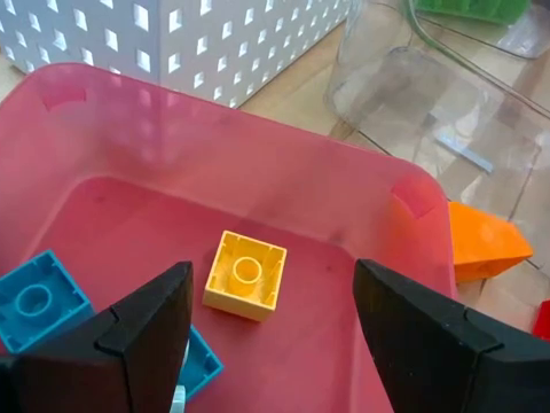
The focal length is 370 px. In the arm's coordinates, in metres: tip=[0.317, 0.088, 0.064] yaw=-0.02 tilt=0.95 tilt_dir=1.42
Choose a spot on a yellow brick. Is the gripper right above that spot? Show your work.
Yellow brick: at (245, 273)
Spot straight below the gripper: (234, 343)
Error right in the image: about 0.002 m
Error up in the image: about 0.027 m
Image right, in the arm's axes = (cos(yaw), sin(yaw)) = (cos(-0.02), sin(-0.02)) = (1.000, -0.020)
Image up, in the arm's axes = (-sin(yaw), cos(yaw)) = (0.020, 1.000)
Move = error right * image right + error up * image up = 0.002 * (1.000, -0.020) + 0.027 * (0.020, 1.000) = (0.003, 0.027) m
Goal = tip + move = (0.317, 0.088) + (0.003, 0.027) = (0.320, 0.115) m
Distance to move = sqrt(0.003^2 + 0.027^2) = 0.027 m
Lined up (within 0.02 m)? 0.027 >= 0.02, so no
